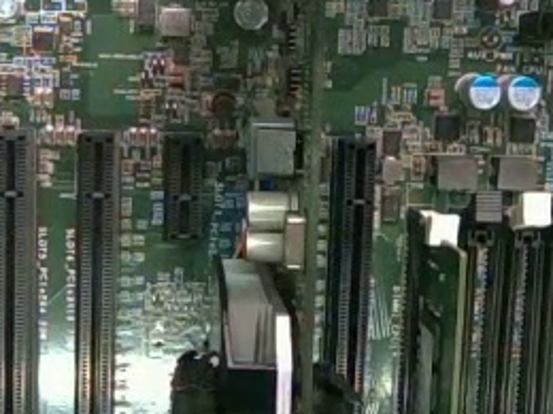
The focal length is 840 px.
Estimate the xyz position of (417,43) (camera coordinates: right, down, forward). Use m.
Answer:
(0.034, -0.040, 0.205)

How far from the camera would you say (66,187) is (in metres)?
0.202

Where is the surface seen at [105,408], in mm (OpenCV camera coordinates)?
(-43, 50, 211)

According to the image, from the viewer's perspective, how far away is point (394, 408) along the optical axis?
0.715ft

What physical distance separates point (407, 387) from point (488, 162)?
0.060 meters

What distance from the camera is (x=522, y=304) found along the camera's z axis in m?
0.216

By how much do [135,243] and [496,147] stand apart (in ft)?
0.303

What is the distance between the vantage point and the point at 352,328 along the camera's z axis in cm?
21.2

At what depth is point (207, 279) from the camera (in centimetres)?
20.8

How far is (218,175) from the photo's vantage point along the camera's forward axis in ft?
0.672

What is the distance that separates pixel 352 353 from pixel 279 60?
74mm

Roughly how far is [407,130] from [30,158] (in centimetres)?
9.2

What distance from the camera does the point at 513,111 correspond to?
0.688 ft

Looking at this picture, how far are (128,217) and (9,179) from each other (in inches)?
1.18

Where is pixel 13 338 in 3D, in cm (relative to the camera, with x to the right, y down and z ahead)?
(-6.5, 3.2, 20.5)

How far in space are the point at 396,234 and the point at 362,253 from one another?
0.010 metres

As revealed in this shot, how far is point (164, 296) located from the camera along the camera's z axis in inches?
8.20

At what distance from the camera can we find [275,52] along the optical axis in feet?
0.660
